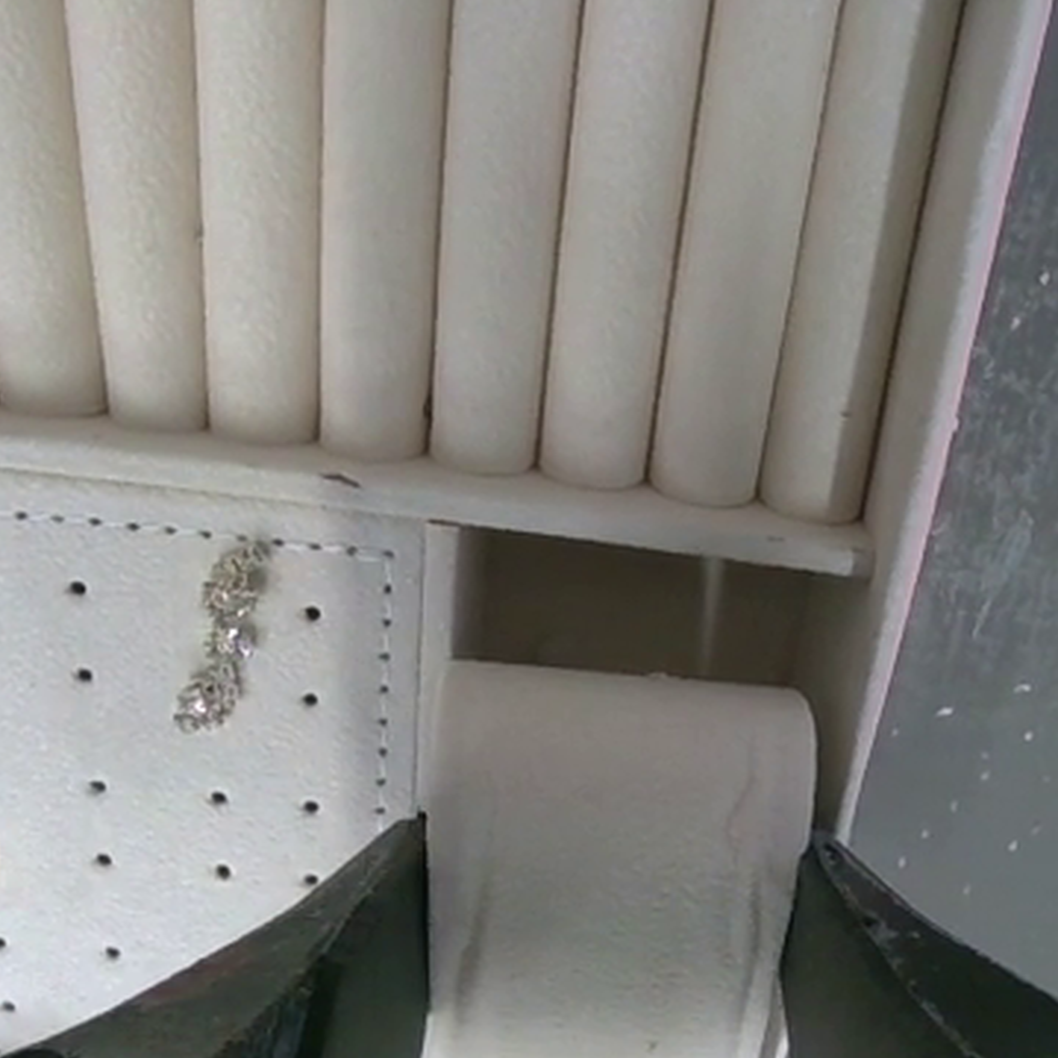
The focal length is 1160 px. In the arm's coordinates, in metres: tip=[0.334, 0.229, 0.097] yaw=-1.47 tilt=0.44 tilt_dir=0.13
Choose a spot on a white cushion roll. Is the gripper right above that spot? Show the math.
White cushion roll: pixel (612, 912)
Spot straight below the gripper: (611, 842)
Error right in the picture ~ 0.000 m
Error up in the picture ~ 0.001 m
Picture right, in the arm's axes = (cos(yaw), sin(yaw)) = (cos(-1.47), sin(-1.47)) = (0.101, -0.995)
Picture up, in the arm's axes = (-sin(yaw), cos(yaw)) = (0.995, 0.101)
Move = error right * picture right + error up * picture up = 0.000 * (0.101, -0.995) + 0.001 * (0.995, 0.101) = (0.001, 0.000) m
Target = tip + move = (0.334, 0.229) + (0.001, 0.000) = (0.335, 0.229) m
Distance to move = sqrt(0.001**2 + 0.000**2) = 0.001 m
Lined up (within 0.02 m)? 0.001 < 0.02, so yes
